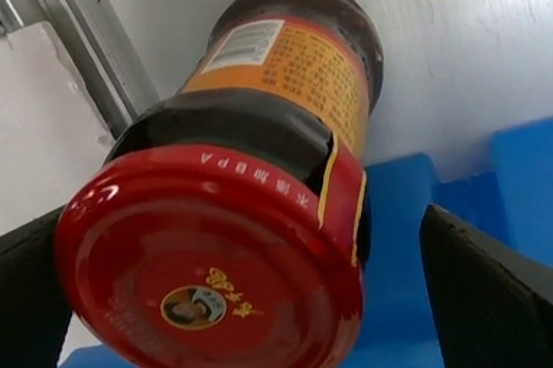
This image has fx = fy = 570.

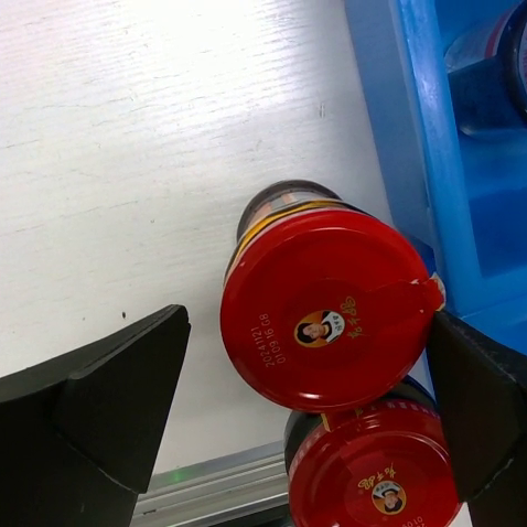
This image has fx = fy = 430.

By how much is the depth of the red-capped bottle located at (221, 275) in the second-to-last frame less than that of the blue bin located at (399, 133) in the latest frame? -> 7.3cm
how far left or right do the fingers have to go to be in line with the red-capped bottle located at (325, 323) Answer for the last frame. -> right: 0.7cm
